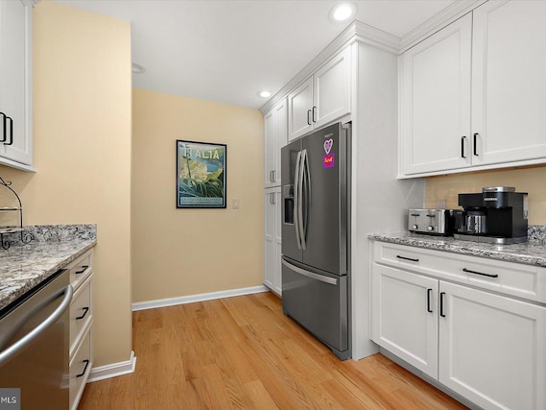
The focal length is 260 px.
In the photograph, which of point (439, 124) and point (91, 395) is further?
point (439, 124)

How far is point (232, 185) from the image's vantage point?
331 centimetres

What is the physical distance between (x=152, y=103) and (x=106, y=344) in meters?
2.42

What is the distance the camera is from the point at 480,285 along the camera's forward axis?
139cm

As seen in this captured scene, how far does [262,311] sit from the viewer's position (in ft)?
9.18

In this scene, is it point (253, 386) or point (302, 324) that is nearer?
point (253, 386)

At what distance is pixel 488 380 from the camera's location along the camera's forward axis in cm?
135

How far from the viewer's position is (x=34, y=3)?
1.52 meters

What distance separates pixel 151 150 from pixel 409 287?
2.79m

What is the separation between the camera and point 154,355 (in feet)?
6.39

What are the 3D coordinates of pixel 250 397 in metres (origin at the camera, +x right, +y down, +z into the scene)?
(-0.14, 1.16, 1.57)

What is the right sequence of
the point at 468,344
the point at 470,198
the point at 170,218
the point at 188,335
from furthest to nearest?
the point at 170,218, the point at 188,335, the point at 470,198, the point at 468,344

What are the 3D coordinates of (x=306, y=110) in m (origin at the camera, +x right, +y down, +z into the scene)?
(0.31, -0.90, 2.50)

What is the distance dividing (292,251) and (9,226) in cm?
205

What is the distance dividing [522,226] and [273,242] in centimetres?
219

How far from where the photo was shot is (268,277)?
10.9 feet

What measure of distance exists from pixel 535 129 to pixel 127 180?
243 centimetres

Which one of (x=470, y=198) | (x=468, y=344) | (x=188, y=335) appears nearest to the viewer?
(x=468, y=344)

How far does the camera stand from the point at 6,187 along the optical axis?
1475 millimetres

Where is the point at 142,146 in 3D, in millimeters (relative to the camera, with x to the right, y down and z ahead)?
(-1466, -655, 2838)

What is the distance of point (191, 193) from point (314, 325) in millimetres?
1964

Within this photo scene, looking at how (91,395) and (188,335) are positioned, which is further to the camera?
(188,335)

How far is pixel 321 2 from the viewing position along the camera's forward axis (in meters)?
1.68
